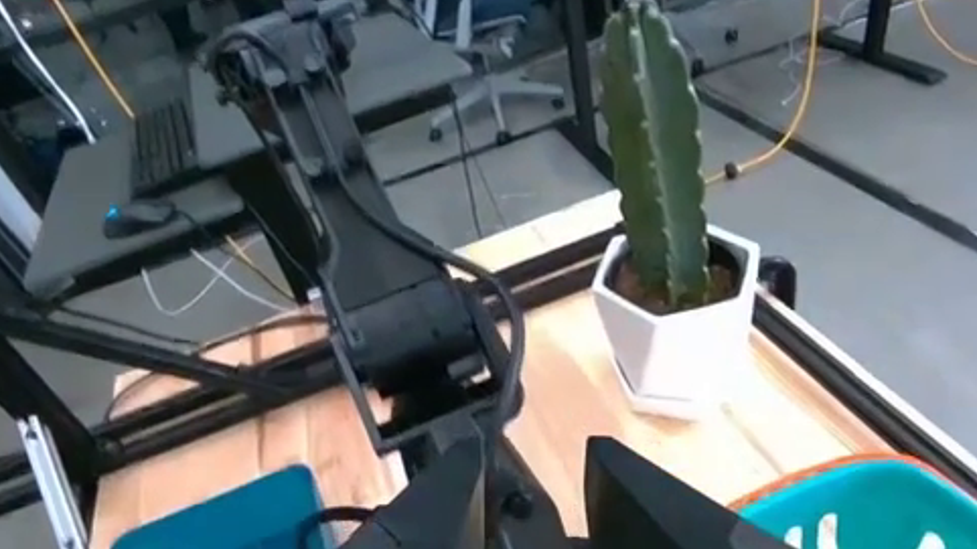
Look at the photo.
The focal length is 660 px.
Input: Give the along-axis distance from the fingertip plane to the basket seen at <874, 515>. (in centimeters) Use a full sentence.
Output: The gripper's remaining advance to be level with the basket seen at <874, 515> is 29.2 cm.
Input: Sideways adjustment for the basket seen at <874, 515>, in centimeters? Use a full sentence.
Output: Relative to the jaws, the side-to-side position of the basket seen at <874, 515> is 26.7 cm right.
